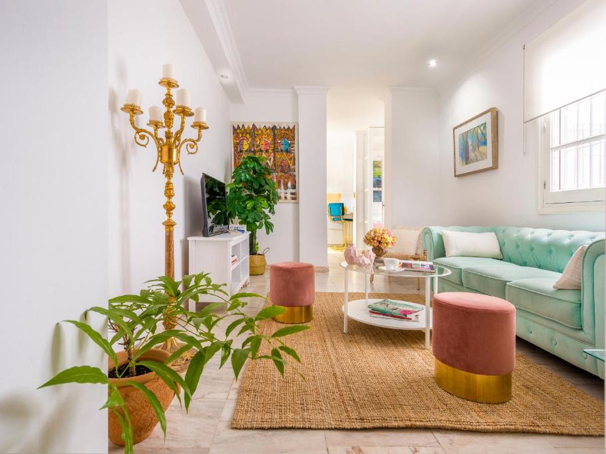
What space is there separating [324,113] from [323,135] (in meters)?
0.35

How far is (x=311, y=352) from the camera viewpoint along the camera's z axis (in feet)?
6.27

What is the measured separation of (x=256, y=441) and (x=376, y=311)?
1.31 metres

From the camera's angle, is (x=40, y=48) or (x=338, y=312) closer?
(x=40, y=48)

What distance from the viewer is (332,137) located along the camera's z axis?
25.2 feet

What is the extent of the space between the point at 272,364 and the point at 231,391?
317 millimetres

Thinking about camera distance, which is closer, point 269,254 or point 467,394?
point 467,394

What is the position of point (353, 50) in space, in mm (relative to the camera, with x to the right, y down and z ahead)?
(627, -2169, 3772)

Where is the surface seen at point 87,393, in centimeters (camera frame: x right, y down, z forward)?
(-43, 33, 62)

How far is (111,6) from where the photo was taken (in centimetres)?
155

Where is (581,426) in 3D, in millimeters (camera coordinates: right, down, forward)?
(1124, 804, 1216)

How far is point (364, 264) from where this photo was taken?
224 centimetres

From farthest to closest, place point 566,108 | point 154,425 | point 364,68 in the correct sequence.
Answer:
point 364,68 > point 566,108 > point 154,425

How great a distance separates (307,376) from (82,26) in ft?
5.31

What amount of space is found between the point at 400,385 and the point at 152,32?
261cm

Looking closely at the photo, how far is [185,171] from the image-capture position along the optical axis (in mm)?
2804

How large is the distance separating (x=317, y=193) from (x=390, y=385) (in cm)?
363

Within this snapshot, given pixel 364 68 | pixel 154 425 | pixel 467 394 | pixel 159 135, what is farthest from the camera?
pixel 364 68

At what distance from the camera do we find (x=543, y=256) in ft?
8.12

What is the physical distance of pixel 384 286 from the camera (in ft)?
12.2

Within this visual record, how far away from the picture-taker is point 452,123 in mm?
4493

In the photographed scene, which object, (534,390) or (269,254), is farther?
(269,254)

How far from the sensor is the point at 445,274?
2.09 metres
